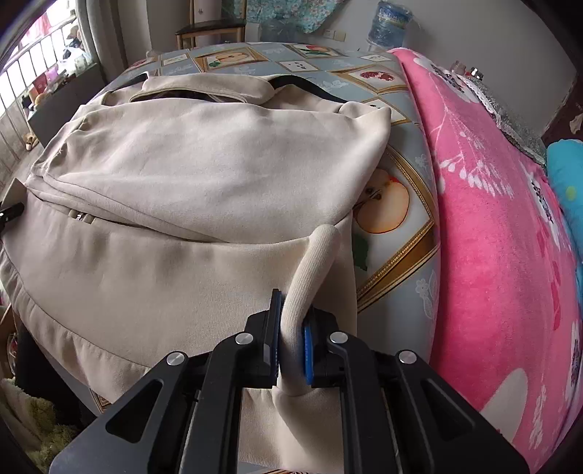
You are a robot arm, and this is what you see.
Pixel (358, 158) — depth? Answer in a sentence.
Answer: In camera coordinates, pixel (358, 158) has a depth of 17.3 cm.
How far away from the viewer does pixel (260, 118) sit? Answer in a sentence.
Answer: From where the picture was taken, pixel (260, 118) is about 19.2 cm away.
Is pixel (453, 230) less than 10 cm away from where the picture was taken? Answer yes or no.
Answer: no
